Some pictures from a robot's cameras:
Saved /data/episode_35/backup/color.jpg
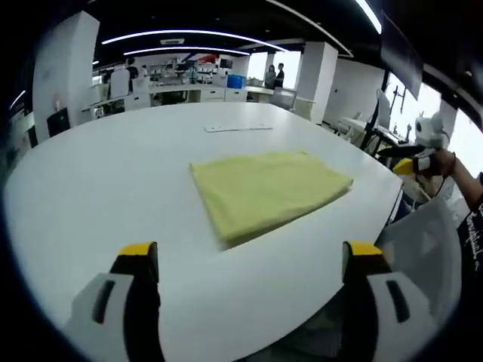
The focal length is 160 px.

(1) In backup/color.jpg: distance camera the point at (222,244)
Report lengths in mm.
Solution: 212
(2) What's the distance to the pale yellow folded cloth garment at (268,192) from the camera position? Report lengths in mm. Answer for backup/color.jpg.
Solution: 318
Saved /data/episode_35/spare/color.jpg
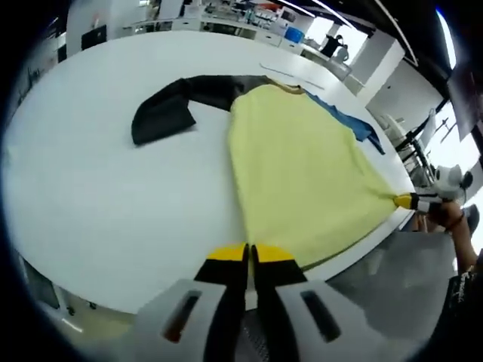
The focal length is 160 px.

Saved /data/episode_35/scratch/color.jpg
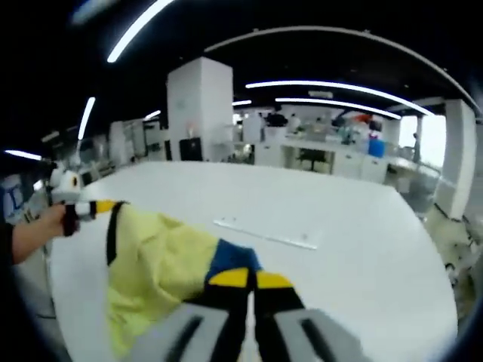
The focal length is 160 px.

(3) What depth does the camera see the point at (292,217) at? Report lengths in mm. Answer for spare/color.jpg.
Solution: 180
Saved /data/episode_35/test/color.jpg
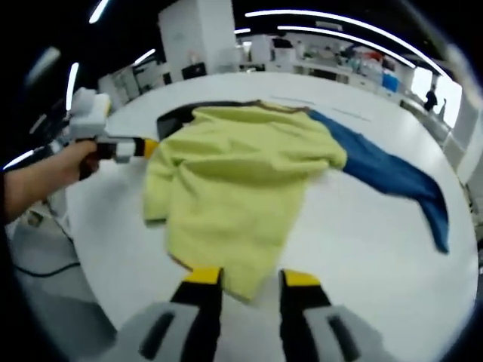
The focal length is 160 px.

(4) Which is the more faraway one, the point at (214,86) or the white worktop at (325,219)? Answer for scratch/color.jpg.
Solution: point at (214,86)
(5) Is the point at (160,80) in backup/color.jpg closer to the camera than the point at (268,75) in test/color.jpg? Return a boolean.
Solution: False
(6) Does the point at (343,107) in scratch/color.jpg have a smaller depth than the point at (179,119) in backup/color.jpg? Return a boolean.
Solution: False
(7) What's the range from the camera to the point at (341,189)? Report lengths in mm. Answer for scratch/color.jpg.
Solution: 632
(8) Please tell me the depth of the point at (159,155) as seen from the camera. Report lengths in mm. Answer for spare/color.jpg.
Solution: 177
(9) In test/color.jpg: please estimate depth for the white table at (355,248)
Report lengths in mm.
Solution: 121
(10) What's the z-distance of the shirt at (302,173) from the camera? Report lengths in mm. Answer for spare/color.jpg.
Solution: 222
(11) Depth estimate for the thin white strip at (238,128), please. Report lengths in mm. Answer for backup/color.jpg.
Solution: 615
